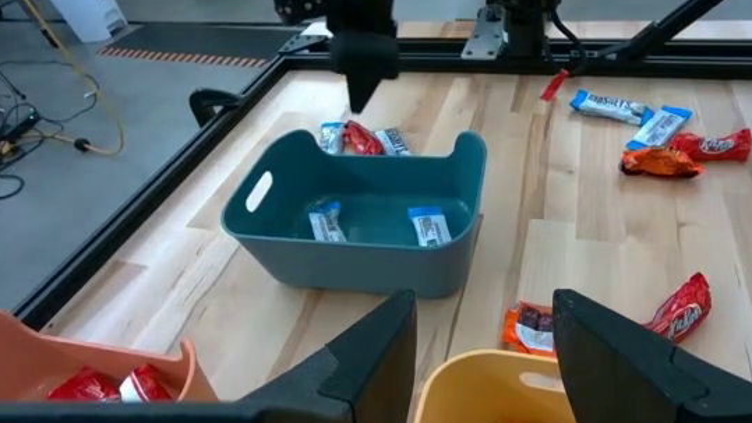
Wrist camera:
### To centre the orange basket @ (39, 359) in view, should the wrist camera pan right or left?
[A] right
[B] left
B

### If the orange basket @ (39, 359) were pushed a little toward the left edge of the frame, would it get farther from the centre?
[A] no
[B] yes
B

### A person stands in front of the camera, facing it. Which of their hands, left or right, is nearer to the red candy @ (706, 148)?
[A] left
[B] right
A

